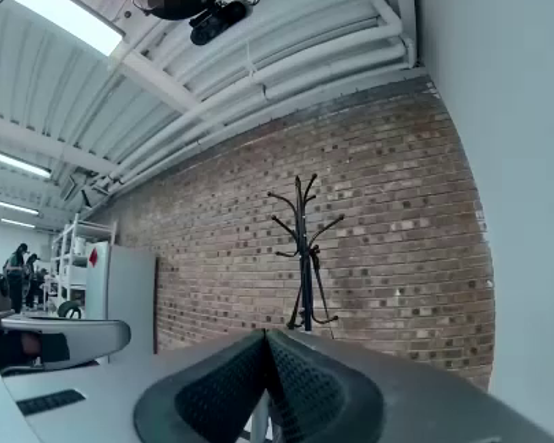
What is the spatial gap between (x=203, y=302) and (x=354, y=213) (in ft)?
4.364

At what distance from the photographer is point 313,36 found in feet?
3.980

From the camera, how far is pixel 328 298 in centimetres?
113.5

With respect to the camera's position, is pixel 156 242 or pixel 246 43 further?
pixel 156 242

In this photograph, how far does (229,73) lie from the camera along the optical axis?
151.3cm

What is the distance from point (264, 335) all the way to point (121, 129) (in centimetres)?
288.5

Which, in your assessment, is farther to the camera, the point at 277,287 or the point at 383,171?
the point at 277,287

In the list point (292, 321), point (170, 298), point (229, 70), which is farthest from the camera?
point (170, 298)

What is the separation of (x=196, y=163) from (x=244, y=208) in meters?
0.895

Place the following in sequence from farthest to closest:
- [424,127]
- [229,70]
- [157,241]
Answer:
[157,241]
[229,70]
[424,127]

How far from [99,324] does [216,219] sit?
1.613 meters

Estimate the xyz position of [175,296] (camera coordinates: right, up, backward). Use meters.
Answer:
(-0.938, -0.696, -1.727)

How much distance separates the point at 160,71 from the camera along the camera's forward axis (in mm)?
1375

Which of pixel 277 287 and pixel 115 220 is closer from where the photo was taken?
pixel 277 287

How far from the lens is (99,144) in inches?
85.18

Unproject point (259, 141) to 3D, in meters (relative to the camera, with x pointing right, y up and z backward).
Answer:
(-0.145, 0.675, -1.671)

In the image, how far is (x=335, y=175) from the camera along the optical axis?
4.240 ft

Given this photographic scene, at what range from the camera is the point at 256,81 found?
4.039 feet

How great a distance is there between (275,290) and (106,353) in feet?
4.071

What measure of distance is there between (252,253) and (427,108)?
1539 mm

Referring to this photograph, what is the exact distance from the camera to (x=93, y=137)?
2017 millimetres

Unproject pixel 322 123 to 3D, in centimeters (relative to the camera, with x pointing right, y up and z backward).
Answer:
(33.5, 71.6, -142.6)

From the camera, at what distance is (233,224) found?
1.584m
